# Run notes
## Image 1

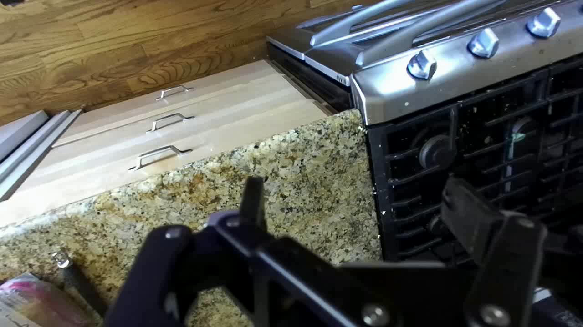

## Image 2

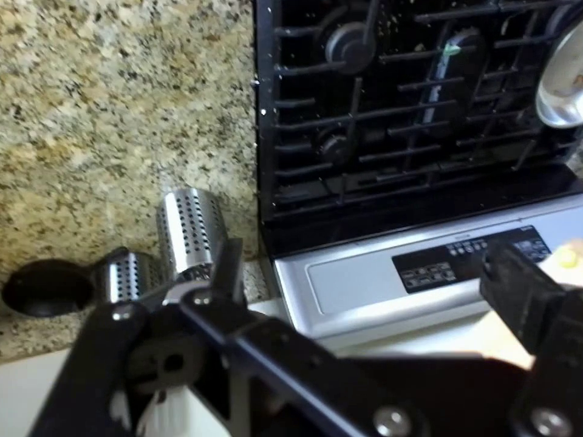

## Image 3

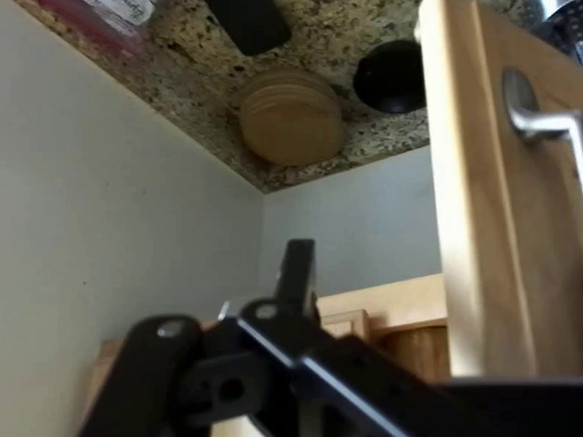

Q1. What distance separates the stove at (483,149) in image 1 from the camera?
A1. approximately 71.2 cm

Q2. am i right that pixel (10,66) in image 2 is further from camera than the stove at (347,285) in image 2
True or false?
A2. false

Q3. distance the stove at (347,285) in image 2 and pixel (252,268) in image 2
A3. approximately 25.3 cm

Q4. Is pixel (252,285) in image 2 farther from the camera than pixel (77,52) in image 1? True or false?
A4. false

